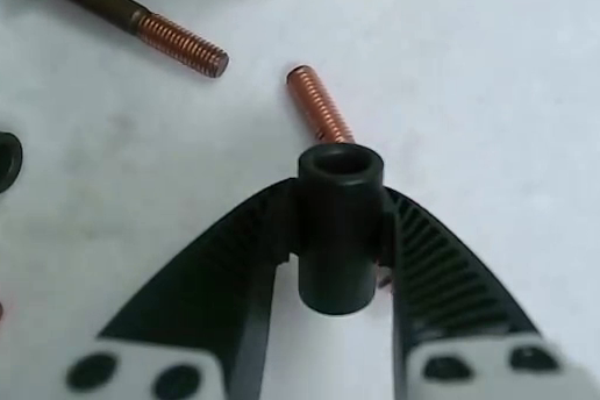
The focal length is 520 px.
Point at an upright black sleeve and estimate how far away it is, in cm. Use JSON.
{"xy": [340, 181], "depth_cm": 11.5}
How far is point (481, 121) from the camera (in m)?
0.162
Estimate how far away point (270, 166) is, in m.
0.158
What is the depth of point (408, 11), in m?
0.171
